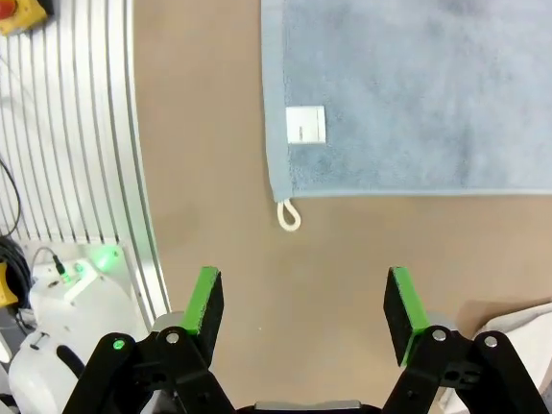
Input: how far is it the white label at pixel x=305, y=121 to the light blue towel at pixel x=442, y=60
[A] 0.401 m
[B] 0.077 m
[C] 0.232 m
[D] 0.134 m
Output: D
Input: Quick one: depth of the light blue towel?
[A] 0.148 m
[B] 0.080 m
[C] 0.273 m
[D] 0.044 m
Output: C
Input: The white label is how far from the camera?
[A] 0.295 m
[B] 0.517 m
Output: A
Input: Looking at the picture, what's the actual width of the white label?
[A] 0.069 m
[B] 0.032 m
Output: B
